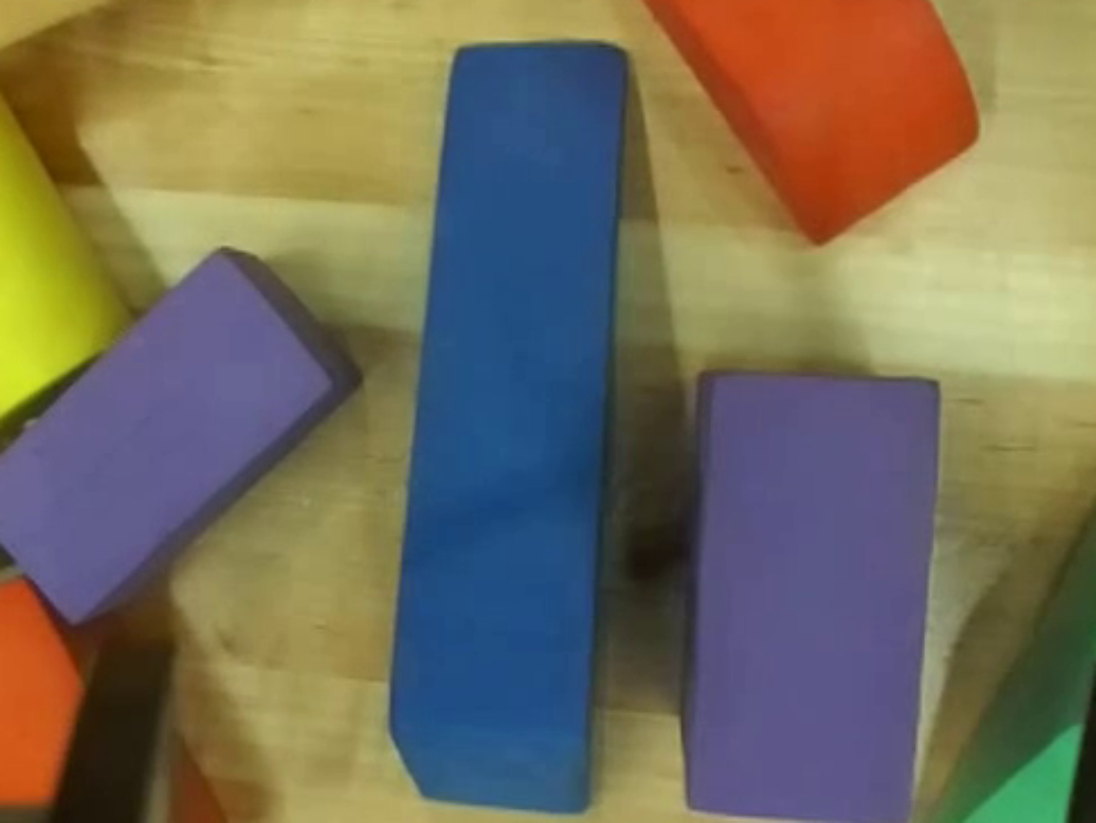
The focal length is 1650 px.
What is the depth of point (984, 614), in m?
0.344
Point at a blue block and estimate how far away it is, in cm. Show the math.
Position in the image: (524, 240)
Edges: (487, 804), (528, 45)
Size in the image = sqrt((528 - 487)**2 + (804 - 45)**2) = 760 px
Physical size ~ 15.6 cm
Depth = focal length * physical size / size in the image = 1650 * 15.6 / 760 = 33.9 cm
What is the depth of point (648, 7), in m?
0.323
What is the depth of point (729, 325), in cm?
34.8
